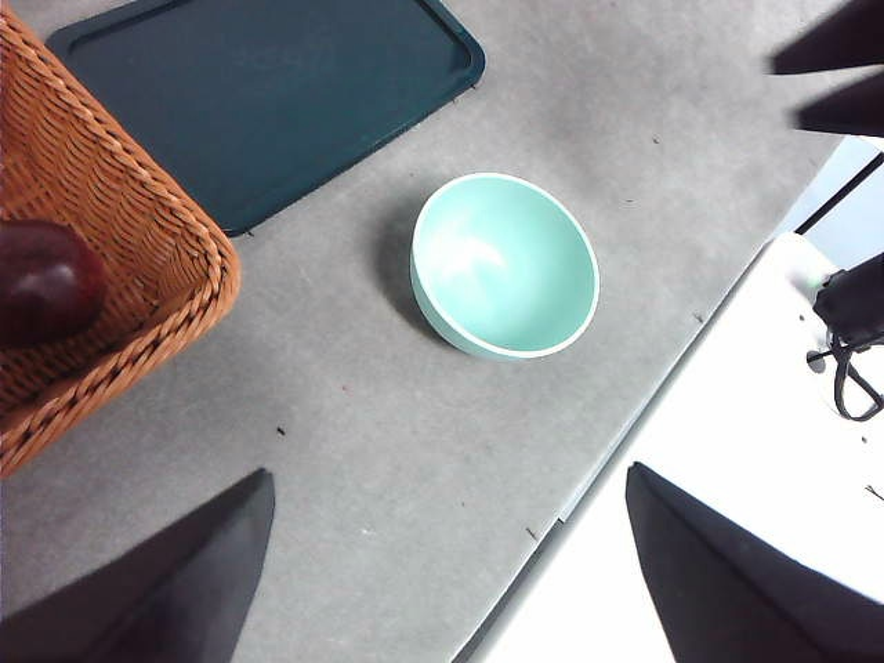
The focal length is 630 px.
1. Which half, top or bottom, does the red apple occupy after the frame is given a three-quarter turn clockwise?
bottom
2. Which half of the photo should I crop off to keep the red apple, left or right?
right
